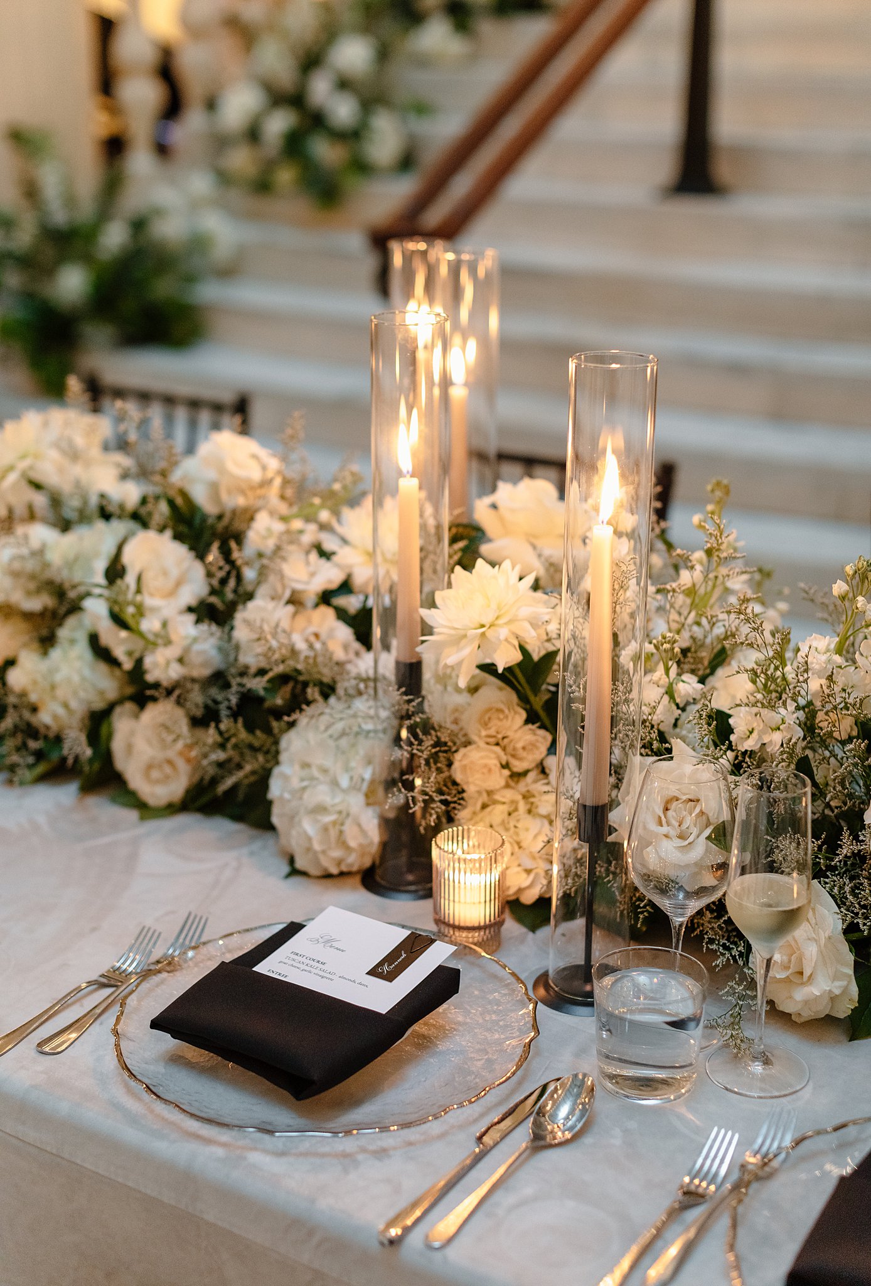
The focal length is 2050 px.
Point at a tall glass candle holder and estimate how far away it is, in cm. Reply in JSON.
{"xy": [602, 661], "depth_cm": 164.1}
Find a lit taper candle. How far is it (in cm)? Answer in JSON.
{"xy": [600, 645], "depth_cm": 163.8}
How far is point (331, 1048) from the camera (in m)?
1.556
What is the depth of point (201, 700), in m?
2.059
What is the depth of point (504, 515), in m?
2.022
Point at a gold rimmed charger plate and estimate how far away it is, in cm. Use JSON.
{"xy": [363, 1099], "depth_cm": 156.9}
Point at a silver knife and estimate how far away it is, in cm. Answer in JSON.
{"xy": [464, 1165], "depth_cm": 149.1}
